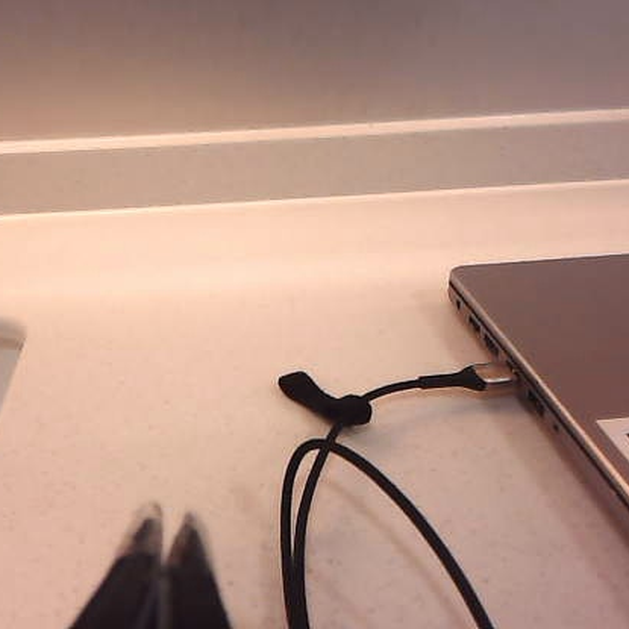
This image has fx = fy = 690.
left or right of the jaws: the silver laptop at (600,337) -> Right.
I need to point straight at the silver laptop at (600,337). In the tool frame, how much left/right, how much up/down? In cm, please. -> 16.8 cm to the right; 9.5 cm down.
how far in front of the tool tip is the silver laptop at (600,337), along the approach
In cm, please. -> 18.8 cm.
